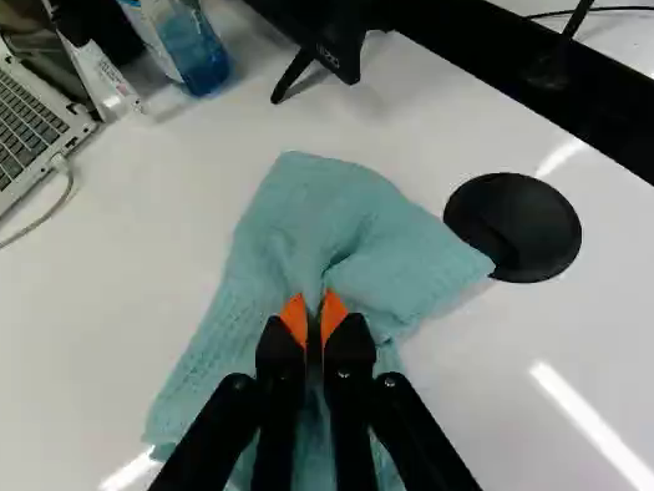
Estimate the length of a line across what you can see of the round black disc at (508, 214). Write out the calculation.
True size ≈ 8.9 cm
Opposite edges: (476, 177), (559, 273)
Size in the image = √((559 - 476)² + (273 - 177)²) = 127 px
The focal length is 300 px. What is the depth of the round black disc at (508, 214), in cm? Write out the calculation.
Distance from the camera = focal length × true size / size in the image = 300 × 8.9 / 127 = 21.0 cm
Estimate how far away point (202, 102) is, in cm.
33.2
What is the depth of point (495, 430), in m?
0.169
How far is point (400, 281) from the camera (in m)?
0.201
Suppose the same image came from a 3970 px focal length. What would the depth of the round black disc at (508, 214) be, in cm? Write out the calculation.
Distance from the camera = focal length × true size / size in the image = 3970 × 8.9 / 127 = 278.2 cm
